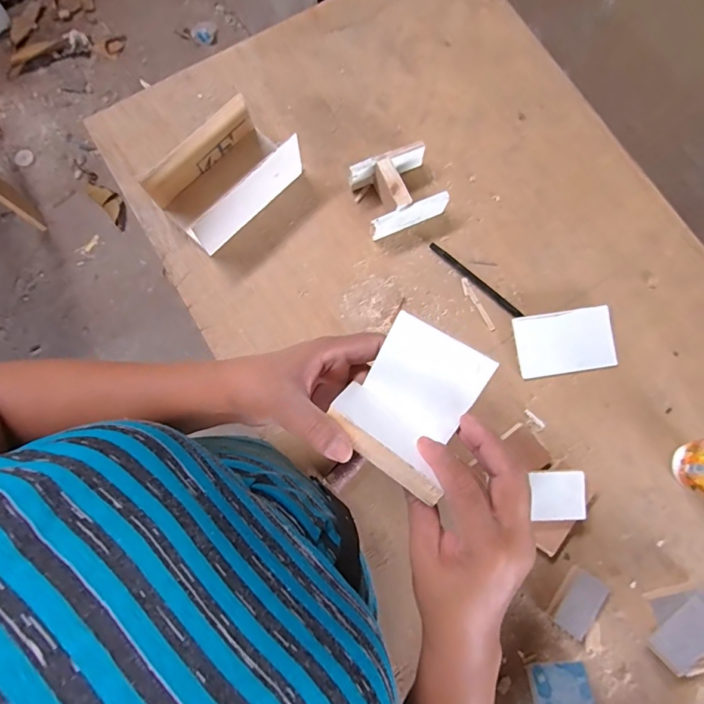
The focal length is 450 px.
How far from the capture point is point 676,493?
1.462ft

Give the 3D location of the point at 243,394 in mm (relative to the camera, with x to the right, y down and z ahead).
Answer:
(-73, 28, 301)

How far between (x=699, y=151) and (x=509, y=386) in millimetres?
464

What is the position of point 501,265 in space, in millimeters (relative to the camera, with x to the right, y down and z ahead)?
(165, -95, 494)

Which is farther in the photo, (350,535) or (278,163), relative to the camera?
(278,163)

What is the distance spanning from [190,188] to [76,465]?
372 millimetres

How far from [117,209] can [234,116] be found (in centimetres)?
102.9

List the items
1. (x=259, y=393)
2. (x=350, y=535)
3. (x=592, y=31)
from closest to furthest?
(x=259, y=393)
(x=350, y=535)
(x=592, y=31)

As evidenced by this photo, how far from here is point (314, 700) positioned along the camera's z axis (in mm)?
209

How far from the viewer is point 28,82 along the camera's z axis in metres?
1.410

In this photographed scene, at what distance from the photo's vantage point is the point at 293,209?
0.505 meters

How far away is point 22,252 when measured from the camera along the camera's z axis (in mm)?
1305

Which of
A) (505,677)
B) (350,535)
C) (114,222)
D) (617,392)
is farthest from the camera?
(114,222)

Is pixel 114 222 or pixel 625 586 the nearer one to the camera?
pixel 625 586

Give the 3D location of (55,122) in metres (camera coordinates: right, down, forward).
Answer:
(-0.937, -0.726, 1.410)

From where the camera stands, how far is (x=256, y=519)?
26.9 centimetres

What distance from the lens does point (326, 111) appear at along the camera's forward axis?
1.728 ft

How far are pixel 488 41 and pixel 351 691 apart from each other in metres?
0.658

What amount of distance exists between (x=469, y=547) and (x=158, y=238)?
43.7 cm

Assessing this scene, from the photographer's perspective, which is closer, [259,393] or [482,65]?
[259,393]

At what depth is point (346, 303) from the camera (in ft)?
1.590

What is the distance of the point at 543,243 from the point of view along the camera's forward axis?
0.499m

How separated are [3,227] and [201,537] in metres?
1.515
